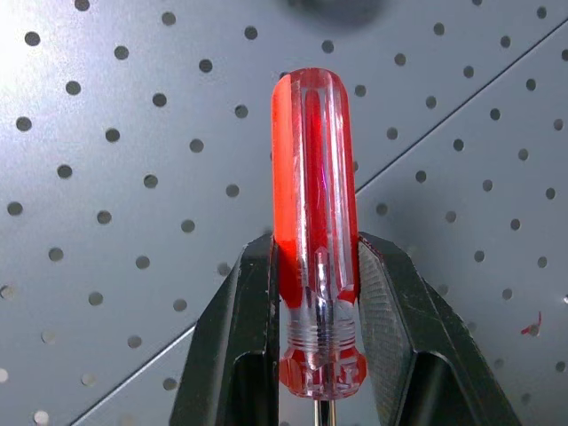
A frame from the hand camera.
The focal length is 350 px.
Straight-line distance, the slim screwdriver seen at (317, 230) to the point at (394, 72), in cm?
13.9

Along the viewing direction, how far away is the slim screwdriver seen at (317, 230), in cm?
9.3

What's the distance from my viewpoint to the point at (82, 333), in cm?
17.8

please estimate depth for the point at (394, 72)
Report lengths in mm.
191

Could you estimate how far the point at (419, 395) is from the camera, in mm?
63

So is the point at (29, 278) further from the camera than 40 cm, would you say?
no

